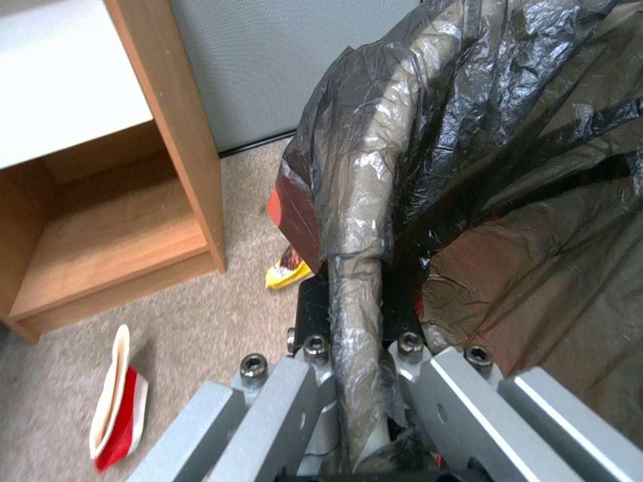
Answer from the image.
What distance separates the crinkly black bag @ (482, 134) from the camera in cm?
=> approx. 13.7 cm
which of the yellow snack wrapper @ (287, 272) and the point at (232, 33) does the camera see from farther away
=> the point at (232, 33)
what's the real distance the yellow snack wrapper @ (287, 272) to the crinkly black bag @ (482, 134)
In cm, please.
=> approx. 48.7 cm
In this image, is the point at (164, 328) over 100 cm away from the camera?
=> no
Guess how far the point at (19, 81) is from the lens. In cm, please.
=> approx. 39.1 cm
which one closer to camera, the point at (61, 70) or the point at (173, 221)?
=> the point at (61, 70)
